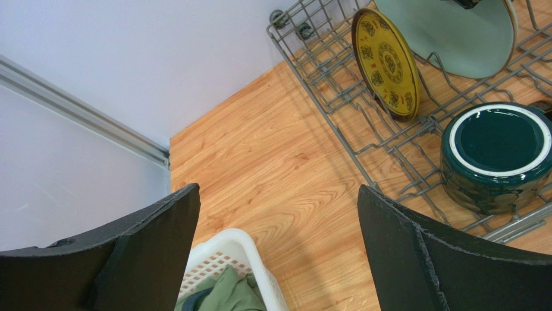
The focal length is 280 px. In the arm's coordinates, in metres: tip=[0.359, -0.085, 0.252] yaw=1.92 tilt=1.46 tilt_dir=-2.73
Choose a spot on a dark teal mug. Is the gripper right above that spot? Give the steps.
Dark teal mug: pixel (496, 155)
Going straight down, the gripper lands at: (383, 270)
Error right in the image ~ 0.128 m
Error up in the image ~ 0.065 m
Image right, in the arm's axes = (cos(yaw), sin(yaw)) = (cos(1.92), sin(1.92)) = (-0.342, 0.940)
Image up, in the arm's axes = (-sin(yaw), cos(yaw)) = (-0.940, -0.342)
Move = error right * image right + error up * image up = 0.128 * (-0.342, 0.940) + 0.065 * (-0.940, -0.342) = (-0.105, 0.098) m
Target = tip + move = (0.359, -0.085) + (-0.105, 0.098) = (0.254, 0.013) m
Length of the move = sqrt((-0.105)**2 + 0.098**2) = 0.144 m
Lined up (within 0.02 m)? 0.144 >= 0.02, so no
